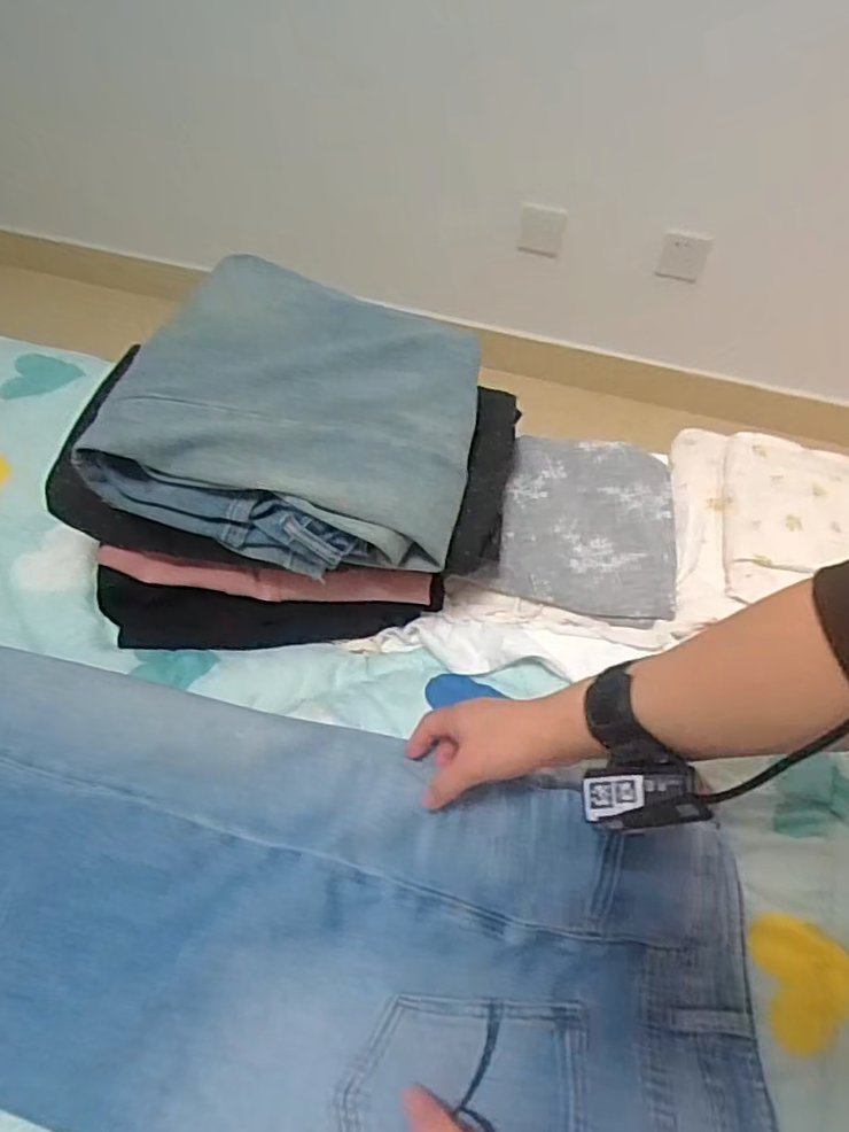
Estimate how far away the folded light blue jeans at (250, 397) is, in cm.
60.9
